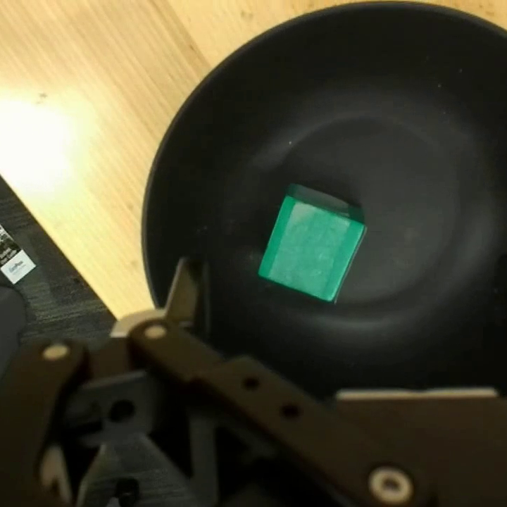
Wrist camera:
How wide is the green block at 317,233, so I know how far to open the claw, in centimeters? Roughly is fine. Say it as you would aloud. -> Four centimetres.
